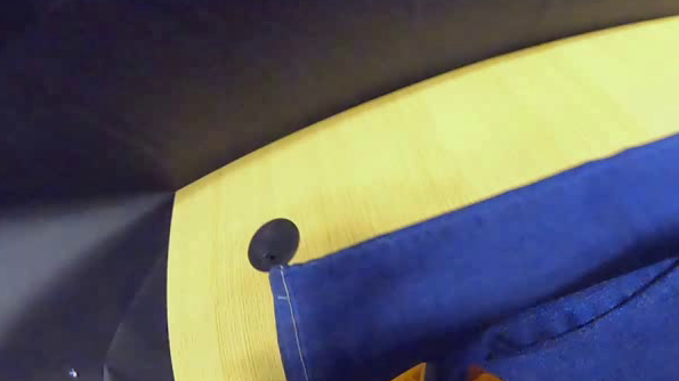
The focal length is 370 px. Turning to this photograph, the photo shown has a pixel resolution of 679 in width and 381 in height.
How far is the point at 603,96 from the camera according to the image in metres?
0.278

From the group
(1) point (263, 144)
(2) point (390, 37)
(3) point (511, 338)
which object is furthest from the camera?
(1) point (263, 144)

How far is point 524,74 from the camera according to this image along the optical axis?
0.327 metres

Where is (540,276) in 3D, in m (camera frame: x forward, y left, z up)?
(0.214, -0.134, -0.068)

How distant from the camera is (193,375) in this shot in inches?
12.06

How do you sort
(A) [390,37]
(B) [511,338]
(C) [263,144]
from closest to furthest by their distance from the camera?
(B) [511,338] → (A) [390,37] → (C) [263,144]

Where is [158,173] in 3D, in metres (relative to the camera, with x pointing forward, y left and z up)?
(0.386, 0.213, 0.022)

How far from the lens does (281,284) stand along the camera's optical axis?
310 mm

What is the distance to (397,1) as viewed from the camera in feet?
0.820

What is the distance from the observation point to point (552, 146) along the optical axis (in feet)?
0.901

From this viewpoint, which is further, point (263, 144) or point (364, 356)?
point (263, 144)

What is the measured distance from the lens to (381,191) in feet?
1.073

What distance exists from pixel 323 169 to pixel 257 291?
148 mm

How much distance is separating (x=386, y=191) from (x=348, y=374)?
18.0cm

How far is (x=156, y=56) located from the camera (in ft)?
0.791

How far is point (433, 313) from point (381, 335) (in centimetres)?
4.3

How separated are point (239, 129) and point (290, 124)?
2.18 inches

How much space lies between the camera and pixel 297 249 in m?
0.327

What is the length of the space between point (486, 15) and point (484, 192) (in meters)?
0.186

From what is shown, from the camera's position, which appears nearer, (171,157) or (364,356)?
(364,356)

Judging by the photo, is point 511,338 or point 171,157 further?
point 171,157

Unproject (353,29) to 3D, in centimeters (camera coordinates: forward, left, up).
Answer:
(27.1, -0.3, 14.7)

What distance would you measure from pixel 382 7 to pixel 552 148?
0.198m
